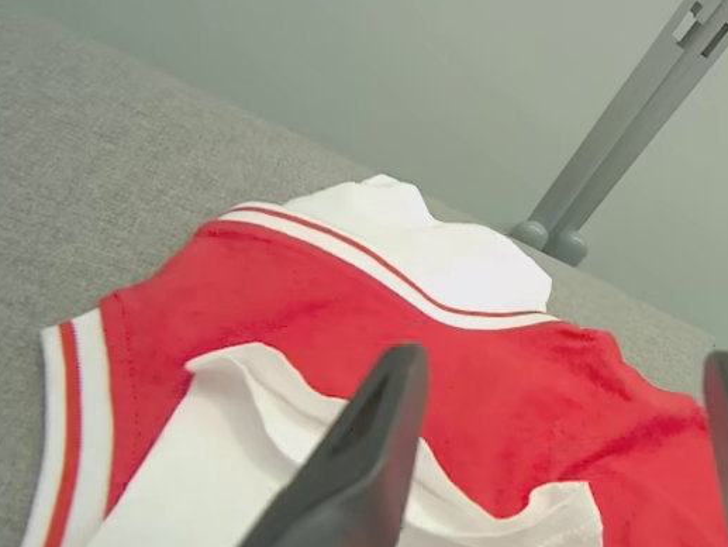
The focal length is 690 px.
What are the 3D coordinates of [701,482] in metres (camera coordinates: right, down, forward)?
(0.142, 0.089, 0.263)

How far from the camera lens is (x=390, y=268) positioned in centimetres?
27.0

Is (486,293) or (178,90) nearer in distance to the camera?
(486,293)

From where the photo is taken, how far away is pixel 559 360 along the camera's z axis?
268 millimetres

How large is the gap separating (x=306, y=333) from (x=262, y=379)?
3.1 centimetres

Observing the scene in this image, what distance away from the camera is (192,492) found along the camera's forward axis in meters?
0.180

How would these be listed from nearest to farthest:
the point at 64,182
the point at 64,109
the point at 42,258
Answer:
the point at 42,258 < the point at 64,182 < the point at 64,109

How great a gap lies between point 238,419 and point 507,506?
0.085 metres

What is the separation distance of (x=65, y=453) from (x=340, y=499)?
12.6 cm

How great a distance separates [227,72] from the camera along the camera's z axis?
641mm

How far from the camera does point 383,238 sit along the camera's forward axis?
29.3 centimetres

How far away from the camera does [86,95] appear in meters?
0.306

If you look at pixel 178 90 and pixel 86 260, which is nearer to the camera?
pixel 86 260

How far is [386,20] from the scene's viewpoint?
0.601 meters

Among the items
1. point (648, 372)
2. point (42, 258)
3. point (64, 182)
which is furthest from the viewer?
point (648, 372)

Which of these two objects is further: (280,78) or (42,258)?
(280,78)

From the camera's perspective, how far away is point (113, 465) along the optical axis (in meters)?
0.181

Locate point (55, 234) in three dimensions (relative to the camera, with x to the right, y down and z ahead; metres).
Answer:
(-0.092, -0.011, 0.238)

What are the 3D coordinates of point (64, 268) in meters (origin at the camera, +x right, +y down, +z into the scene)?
(-0.086, -0.001, 0.228)

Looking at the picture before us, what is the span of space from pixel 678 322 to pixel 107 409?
34.1 cm

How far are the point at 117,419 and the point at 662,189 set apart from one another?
61.4 centimetres

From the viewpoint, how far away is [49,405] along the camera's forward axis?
0.189m

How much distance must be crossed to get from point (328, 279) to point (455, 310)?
2.20 inches
